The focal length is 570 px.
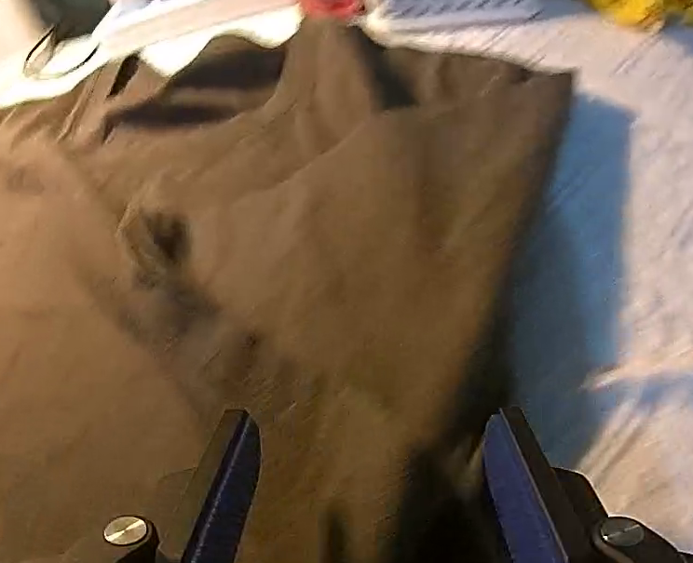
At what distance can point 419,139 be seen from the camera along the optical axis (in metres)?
0.214

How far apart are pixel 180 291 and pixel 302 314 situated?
5.0 centimetres

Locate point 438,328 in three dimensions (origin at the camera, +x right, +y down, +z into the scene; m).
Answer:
(0.026, 0.014, 0.164)

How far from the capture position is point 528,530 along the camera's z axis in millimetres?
84

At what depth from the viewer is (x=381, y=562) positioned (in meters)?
0.123

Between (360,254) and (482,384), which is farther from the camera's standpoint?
(360,254)

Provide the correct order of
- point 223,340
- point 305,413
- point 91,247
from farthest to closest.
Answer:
point 91,247
point 223,340
point 305,413

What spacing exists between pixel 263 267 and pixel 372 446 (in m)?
0.085

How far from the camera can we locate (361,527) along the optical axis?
0.130 metres

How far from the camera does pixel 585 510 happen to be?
8.0cm

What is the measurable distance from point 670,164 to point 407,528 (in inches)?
6.42

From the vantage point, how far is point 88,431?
7.00 inches

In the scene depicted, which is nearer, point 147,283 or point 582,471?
point 582,471

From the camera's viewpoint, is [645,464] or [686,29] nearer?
[645,464]

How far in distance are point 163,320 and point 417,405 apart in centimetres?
10.1

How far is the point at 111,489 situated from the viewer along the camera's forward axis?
0.530 feet

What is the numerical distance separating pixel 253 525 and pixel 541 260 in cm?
12.0

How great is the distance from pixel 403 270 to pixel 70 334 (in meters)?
0.133

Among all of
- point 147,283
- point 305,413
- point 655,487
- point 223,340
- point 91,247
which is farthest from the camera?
point 91,247

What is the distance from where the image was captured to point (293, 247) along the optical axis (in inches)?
8.10

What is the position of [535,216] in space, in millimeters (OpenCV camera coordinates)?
(66, -23, 192)

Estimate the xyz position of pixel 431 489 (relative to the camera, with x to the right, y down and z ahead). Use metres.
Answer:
(0.020, 0.050, 0.131)

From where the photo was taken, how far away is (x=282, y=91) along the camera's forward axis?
276mm
